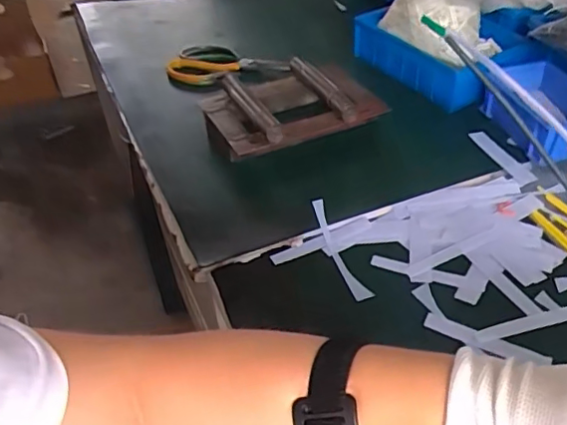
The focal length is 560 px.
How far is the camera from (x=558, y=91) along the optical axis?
0.696 meters

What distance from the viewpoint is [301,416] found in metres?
0.291

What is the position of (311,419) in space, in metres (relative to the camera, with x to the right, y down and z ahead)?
(0.015, 0.109, 0.288)

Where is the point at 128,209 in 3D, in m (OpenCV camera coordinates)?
(-0.482, -0.005, 1.836)

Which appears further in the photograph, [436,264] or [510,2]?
[510,2]

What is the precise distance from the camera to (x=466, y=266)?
53.1cm

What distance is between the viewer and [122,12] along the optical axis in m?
0.988

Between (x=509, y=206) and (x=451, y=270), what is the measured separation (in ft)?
0.391

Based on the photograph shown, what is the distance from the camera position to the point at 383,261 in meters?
0.543

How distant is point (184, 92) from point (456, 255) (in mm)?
453

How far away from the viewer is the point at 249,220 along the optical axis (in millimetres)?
582

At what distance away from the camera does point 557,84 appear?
2.279 feet

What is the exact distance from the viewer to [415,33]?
28.74 inches

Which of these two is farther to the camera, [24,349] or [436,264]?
[436,264]

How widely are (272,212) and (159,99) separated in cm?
30.8

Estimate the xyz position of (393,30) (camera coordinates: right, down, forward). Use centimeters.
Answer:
(15.3, -24.6, 77.6)

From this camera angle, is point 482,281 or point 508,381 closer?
point 508,381

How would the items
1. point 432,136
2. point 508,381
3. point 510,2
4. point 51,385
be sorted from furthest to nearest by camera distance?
point 510,2 > point 432,136 > point 51,385 > point 508,381

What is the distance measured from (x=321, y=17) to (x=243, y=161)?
0.419 meters

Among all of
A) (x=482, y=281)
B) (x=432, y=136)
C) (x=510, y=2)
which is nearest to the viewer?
(x=482, y=281)

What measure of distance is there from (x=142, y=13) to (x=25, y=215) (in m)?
1.145

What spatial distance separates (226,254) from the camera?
0.543 meters

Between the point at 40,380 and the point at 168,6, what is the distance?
875 millimetres
